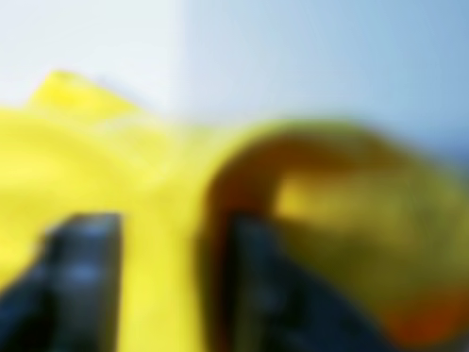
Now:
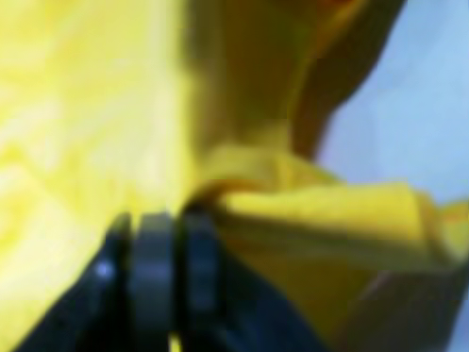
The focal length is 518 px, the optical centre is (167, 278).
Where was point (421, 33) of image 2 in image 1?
out of view
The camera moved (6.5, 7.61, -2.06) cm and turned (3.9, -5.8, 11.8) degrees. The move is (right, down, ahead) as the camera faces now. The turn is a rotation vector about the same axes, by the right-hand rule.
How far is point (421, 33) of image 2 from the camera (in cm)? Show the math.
Same point in image 1: out of view, so can't triangulate
Estimated depth: about 19.1 cm
